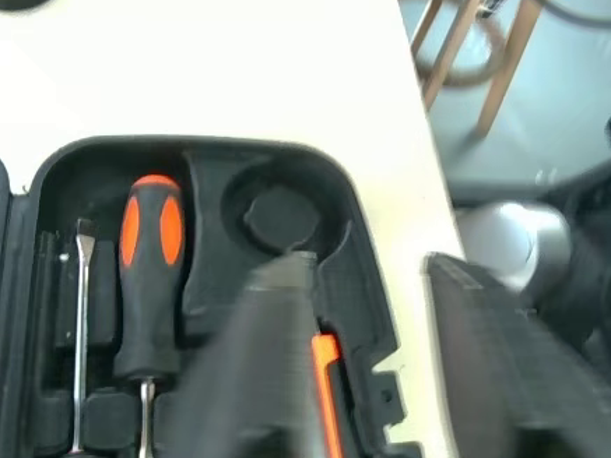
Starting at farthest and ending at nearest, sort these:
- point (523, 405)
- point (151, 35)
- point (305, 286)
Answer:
point (151, 35) → point (305, 286) → point (523, 405)

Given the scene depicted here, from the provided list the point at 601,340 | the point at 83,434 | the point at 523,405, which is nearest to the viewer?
the point at 523,405

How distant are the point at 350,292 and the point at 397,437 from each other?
61 millimetres

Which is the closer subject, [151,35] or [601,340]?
[151,35]

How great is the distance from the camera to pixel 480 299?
0.262ft

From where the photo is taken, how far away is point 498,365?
6.8 cm

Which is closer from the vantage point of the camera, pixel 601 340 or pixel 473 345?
pixel 473 345

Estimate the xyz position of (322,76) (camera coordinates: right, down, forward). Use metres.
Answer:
(0.010, -0.090, 0.328)

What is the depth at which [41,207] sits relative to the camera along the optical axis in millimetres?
215

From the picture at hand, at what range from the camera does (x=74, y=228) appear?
22.6 centimetres

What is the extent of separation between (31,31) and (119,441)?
227 mm

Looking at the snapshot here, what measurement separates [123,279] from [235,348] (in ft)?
0.505

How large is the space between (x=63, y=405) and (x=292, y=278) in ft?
0.451

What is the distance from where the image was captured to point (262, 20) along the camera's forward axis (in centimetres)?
34.3

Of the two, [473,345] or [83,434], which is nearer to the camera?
[473,345]

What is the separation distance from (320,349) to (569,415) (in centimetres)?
15.4

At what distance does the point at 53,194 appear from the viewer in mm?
224

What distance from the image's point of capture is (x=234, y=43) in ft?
1.075

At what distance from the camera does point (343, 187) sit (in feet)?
0.806

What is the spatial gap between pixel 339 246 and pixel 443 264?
0.476 ft

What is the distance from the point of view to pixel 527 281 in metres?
0.460

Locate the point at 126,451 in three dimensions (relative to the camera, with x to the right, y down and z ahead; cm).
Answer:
(-6.0, 7.5, 18.7)

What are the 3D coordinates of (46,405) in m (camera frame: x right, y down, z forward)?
(-0.086, 0.059, 0.186)
